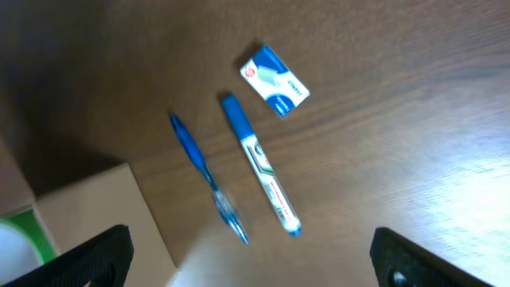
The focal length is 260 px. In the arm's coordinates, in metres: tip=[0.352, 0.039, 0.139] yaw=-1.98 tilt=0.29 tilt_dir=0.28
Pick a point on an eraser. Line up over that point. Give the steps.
Eraser: at (266, 72)
Spot straight below the gripper: (283, 148)
Error right in the image: about -0.014 m
Error up in the image: about 0.066 m
Image right, in the arm's axes = (cos(yaw), sin(yaw)) = (cos(-1.98), sin(-1.98)) = (-0.398, -0.917)
Image up, in the arm's axes = (-sin(yaw), cos(yaw)) = (0.917, -0.398)
Move = error right * image right + error up * image up = -0.014 * (-0.398, -0.917) + 0.066 * (0.917, -0.398) = (0.066, -0.013) m
Goal = tip + move = (0.352, 0.039) + (0.066, -0.013) = (0.418, 0.026) m
Distance to move = sqrt(0.066^2 + (-0.013)^2) = 0.067 m
Already lined up (within 0.02 m)? 0.067 >= 0.02, so no
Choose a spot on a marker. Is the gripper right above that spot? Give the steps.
Marker: at (240, 123)
Spot straight below the gripper: (283, 148)
Error right in the image: about -0.036 m
Error up in the image: about 0.023 m
Image right, in the arm's axes = (cos(yaw), sin(yaw)) = (cos(-1.98), sin(-1.98)) = (-0.398, -0.917)
Image up, in the arm's axes = (-sin(yaw), cos(yaw)) = (0.917, -0.398)
Move = error right * image right + error up * image up = -0.036 * (-0.398, -0.917) + 0.023 * (0.917, -0.398) = (0.035, 0.024) m
Goal = tip + move = (0.352, 0.039) + (0.035, 0.024) = (0.387, 0.063) m
Distance to move = sqrt(0.035^2 + 0.024^2) = 0.042 m
Lined up (within 0.02 m)? 0.042 >= 0.02, so no
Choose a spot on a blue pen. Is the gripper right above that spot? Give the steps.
Blue pen: at (227, 212)
Spot straight below the gripper: (283, 148)
Error right in the image: about -0.051 m
Error up in the image: about -0.065 m
Image right, in the arm's axes = (cos(yaw), sin(yaw)) = (cos(-1.98), sin(-1.98)) = (-0.398, -0.917)
Image up, in the arm's axes = (-sin(yaw), cos(yaw)) = (0.917, -0.398)
Move = error right * image right + error up * image up = -0.051 * (-0.398, -0.917) + (-0.065) * (0.917, -0.398) = (-0.039, 0.073) m
Goal = tip + move = (0.352, 0.039) + (-0.039, 0.073) = (0.313, 0.112) m
Distance to move = sqrt((-0.039)^2 + 0.073^2) = 0.083 m
Lined up (within 0.02 m)? 0.083 >= 0.02, so no
